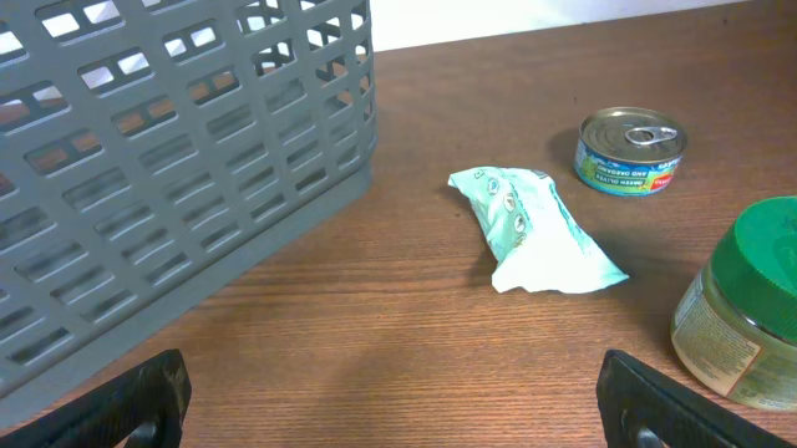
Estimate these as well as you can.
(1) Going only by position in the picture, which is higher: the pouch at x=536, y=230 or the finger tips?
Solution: In the picture, the pouch at x=536, y=230 appears higher than the finger tips.
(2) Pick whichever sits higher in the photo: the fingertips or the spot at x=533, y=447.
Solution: The fingertips are higher in the photo.
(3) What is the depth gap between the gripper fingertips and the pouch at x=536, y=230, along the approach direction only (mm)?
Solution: Close to 150mm.
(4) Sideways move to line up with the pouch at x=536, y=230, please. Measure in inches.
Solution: Estimate: 3in right.
